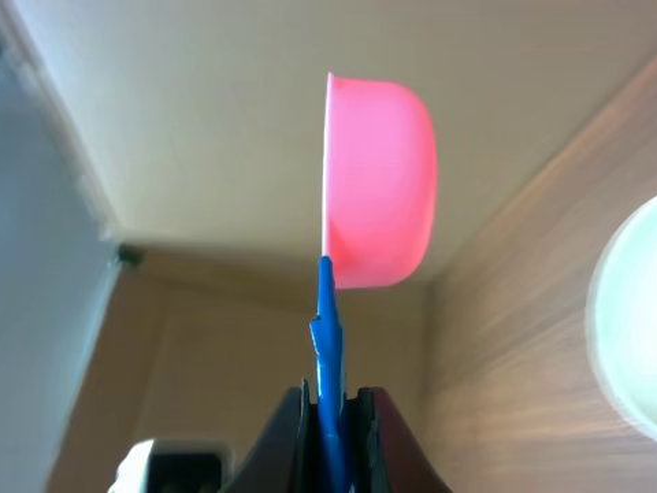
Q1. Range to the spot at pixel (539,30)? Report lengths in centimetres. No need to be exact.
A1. Approximately 48 centimetres.

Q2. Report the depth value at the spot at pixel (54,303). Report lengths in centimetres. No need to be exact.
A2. Approximately 233 centimetres.

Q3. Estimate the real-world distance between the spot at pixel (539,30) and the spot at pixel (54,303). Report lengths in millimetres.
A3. Approximately 2547 millimetres.

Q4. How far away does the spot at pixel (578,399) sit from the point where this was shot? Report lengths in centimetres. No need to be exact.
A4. Approximately 49 centimetres.

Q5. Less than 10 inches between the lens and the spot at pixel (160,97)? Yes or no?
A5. No.

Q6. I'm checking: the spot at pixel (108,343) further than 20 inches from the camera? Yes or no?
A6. Yes.

